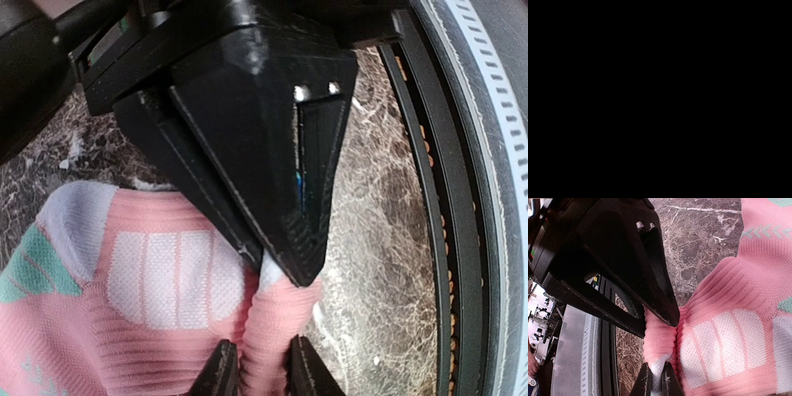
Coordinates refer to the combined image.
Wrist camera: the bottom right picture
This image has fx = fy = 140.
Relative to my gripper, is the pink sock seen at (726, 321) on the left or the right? right
